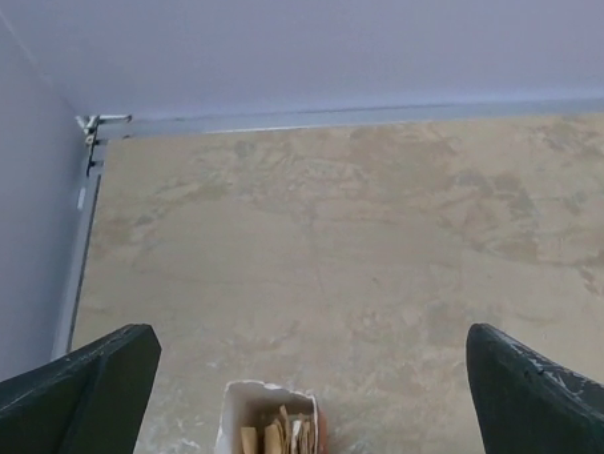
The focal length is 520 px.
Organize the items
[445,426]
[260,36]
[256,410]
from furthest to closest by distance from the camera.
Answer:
[260,36] > [445,426] > [256,410]

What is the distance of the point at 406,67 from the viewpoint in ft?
1.811

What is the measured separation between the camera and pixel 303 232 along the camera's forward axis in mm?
515

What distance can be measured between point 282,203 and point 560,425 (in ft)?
1.503

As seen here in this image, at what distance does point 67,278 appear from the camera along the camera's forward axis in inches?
20.70

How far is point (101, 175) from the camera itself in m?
0.570

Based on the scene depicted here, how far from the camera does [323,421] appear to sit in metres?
0.408

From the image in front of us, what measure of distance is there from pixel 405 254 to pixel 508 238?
0.104m

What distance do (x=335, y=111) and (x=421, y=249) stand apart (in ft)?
0.639

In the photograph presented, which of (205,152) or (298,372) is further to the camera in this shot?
(205,152)

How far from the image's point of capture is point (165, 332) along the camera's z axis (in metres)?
0.477

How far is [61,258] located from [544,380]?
0.528 metres

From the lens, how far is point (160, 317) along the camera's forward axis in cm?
48.4

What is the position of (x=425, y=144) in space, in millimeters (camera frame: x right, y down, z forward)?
(133, -89, 555)

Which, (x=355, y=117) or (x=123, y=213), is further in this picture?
(x=355, y=117)

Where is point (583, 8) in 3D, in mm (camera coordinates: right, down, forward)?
(271, -210, 486)

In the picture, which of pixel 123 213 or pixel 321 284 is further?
pixel 123 213

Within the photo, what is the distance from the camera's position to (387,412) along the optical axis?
426mm

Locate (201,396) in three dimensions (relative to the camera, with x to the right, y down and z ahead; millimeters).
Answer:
(-86, 146, 446)

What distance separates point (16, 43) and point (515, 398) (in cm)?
56.1

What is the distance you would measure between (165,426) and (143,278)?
0.142m

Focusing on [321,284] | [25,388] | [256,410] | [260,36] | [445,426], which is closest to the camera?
[25,388]

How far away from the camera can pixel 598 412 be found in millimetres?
78
